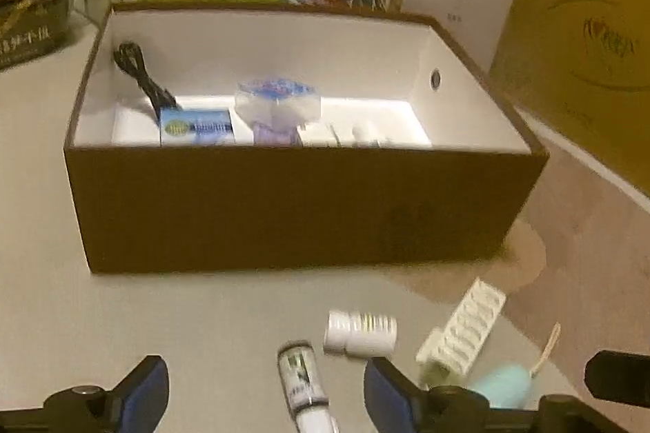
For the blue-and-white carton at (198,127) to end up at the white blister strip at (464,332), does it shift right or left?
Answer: Right
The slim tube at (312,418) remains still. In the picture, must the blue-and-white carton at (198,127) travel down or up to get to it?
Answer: Down
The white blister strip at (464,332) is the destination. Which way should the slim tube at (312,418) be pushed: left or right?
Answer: Right
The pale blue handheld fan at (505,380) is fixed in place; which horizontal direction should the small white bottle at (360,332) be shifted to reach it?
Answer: Right
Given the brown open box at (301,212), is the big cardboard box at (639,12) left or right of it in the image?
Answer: Right
